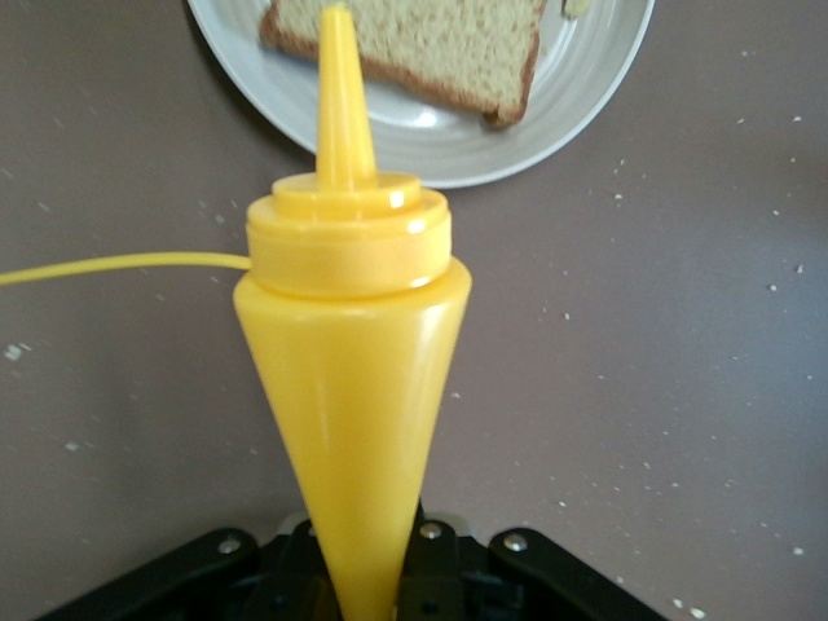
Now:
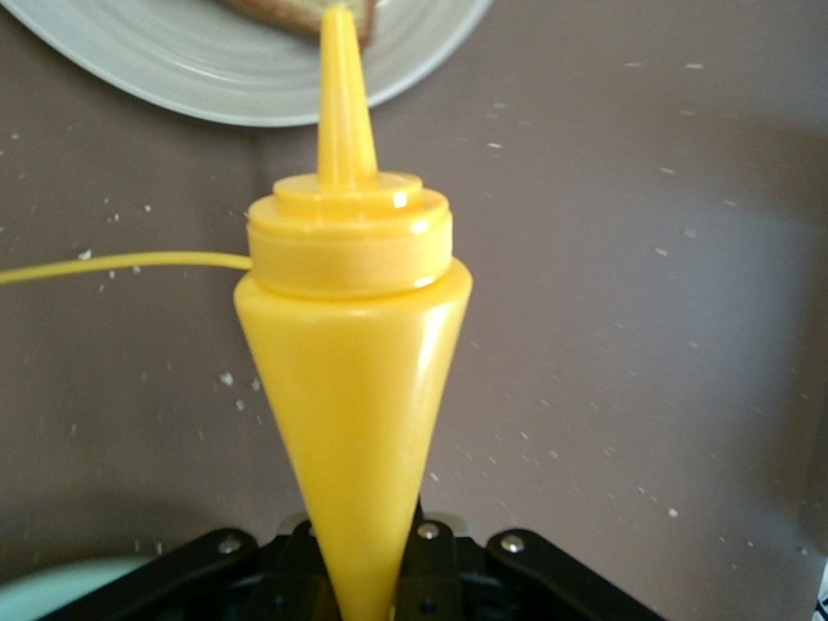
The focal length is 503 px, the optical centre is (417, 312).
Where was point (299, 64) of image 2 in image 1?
[457, 135]
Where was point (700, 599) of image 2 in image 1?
out of view
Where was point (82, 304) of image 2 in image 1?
hidden
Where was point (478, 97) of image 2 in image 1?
[603, 156]
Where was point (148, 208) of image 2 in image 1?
hidden
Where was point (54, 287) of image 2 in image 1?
hidden
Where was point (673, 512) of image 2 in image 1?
[797, 550]
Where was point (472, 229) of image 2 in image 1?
[598, 270]
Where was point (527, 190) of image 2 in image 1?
[646, 235]
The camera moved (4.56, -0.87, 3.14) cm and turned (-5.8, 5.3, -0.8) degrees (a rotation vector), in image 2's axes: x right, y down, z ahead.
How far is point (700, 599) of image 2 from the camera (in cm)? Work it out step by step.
In image 1: out of view, so can't triangulate
Estimated depth ~ 36.6 cm
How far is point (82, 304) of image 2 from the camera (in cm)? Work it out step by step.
In image 1: hidden, so can't triangulate
Estimated depth ~ 20.4 cm
